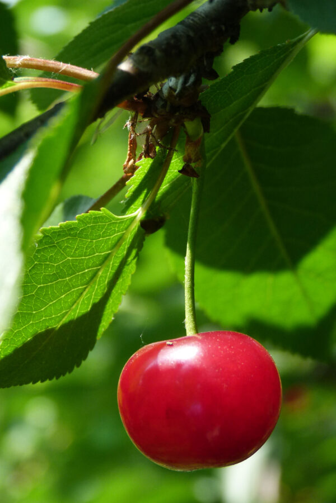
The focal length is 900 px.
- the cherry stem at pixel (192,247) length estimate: 2.7 centimeters
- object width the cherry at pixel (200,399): 2.0 centimeters
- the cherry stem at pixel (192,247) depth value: 12.2 centimeters
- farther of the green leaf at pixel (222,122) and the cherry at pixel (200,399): the green leaf
